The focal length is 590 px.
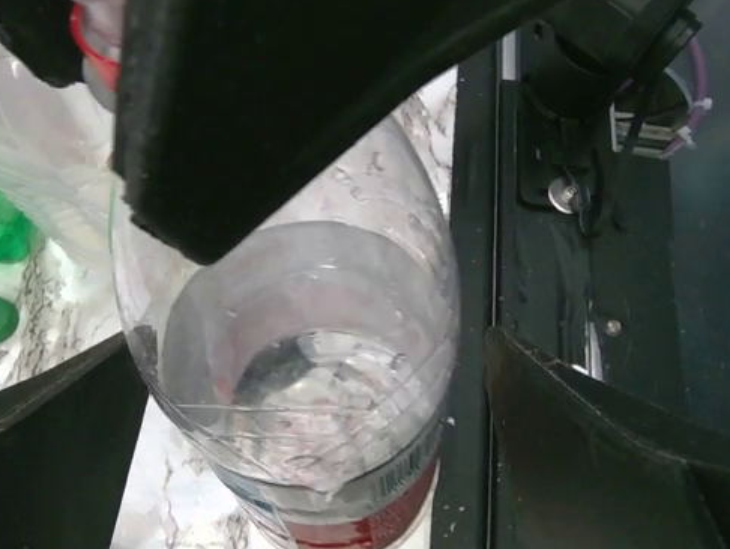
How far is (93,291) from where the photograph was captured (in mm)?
374

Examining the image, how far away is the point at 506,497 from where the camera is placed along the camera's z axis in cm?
35.8

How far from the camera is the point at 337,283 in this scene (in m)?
0.104

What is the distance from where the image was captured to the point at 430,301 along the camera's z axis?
108 millimetres

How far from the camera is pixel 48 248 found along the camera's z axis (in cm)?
38.0

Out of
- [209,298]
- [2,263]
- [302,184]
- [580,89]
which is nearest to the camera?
[302,184]

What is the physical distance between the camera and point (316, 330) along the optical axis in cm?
10.3

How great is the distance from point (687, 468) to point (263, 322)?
66 mm

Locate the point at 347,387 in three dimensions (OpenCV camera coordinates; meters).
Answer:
(-0.003, 0.020, 0.103)

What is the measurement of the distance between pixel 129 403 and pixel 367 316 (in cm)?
6.5

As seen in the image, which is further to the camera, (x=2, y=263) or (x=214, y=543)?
(x=2, y=263)

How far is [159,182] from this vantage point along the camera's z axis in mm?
48

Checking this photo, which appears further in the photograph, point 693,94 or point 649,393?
point 693,94

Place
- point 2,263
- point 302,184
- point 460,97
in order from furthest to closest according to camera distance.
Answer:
point 460,97, point 2,263, point 302,184

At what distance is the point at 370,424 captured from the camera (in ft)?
0.337

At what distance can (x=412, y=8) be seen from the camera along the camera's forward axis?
0.052 m

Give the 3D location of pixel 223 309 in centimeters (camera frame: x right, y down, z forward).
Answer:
(-2.5, 0.6, 10.1)

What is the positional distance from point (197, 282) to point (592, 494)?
70 millimetres

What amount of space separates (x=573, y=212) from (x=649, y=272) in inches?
2.60

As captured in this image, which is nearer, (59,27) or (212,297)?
(59,27)

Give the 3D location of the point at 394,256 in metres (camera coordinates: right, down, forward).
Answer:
(0.005, -0.003, 0.105)

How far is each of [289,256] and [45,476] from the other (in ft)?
0.178

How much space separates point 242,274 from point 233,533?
0.922 feet
